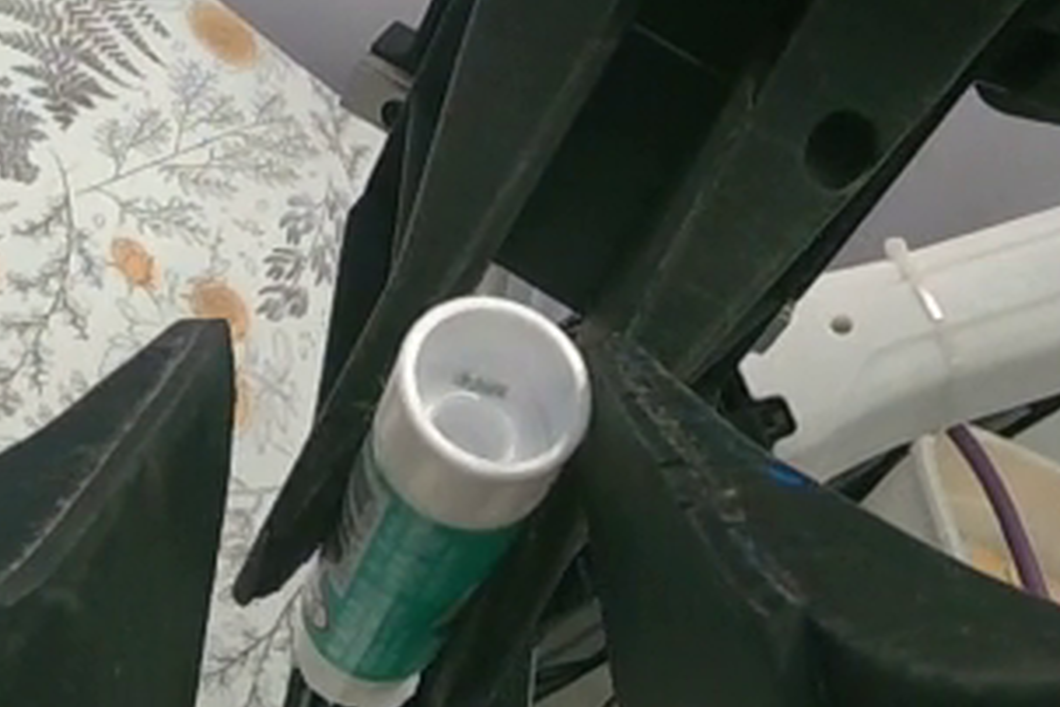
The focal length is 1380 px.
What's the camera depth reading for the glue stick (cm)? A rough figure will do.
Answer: 13 cm.
